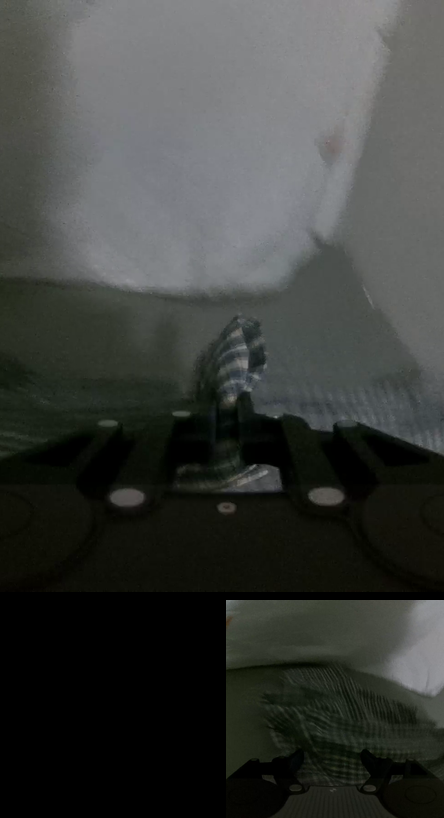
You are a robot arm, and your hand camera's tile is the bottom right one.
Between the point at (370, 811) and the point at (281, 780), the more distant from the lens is the point at (281, 780).
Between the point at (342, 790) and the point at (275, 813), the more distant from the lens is the point at (342, 790).
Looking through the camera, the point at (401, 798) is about 43 mm away.
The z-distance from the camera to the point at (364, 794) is 52 mm.
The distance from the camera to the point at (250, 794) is 42 mm.
